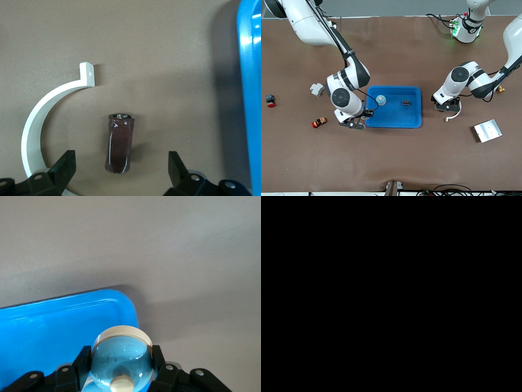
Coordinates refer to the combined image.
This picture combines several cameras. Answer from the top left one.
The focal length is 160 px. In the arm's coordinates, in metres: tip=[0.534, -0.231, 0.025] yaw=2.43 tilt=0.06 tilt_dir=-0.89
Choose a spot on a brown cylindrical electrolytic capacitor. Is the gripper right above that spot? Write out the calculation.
Brown cylindrical electrolytic capacitor: at (120, 143)
Spot straight below the gripper: (122, 157)
Gap right in the image ≈ -0.002 m
Gap up in the image ≈ 0.015 m
Image right, in the arm's axes = (cos(yaw), sin(yaw)) = (cos(2.43), sin(2.43)) = (-0.757, 0.653)
Image up, in the arm's axes = (-sin(yaw), cos(yaw)) = (-0.653, -0.757)
Move = gap right × image right + gap up × image up = -0.002 × (-0.757, 0.653) + 0.015 × (-0.653, -0.757) = (-0.008, -0.013) m
Goal = tip + move = (0.534, -0.231) + (-0.008, -0.013) = (0.526, -0.244) m
Length of the move = √((-0.008)² + (-0.013)²) = 0.015 m
Lined up (within 0.02 m)? 0.015 < 0.02, so yes
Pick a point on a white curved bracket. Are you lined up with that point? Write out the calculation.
White curved bracket: at (34, 126)
Spot straight below the gripper: (122, 157)
Gap right in the image ≈ -0.102 m
Gap up in the image ≈ 0.031 m
Image right, in the arm's axes = (cos(yaw), sin(yaw)) = (cos(2.43), sin(2.43)) = (-0.757, 0.653)
Image up, in the arm's axes = (-sin(yaw), cos(yaw)) = (-0.653, -0.757)
Move = gap right × image right + gap up × image up = -0.102 × (-0.757, 0.653) + 0.031 × (-0.653, -0.757) = (0.057, -0.090) m
Goal = tip + move = (0.534, -0.231) + (0.057, -0.090) = (0.591, -0.321) m
Length of the move = √(0.057² + (-0.090)²) = 0.107 m
Lined up (within 0.02 m)? 0.107 ≥ 0.02, so no
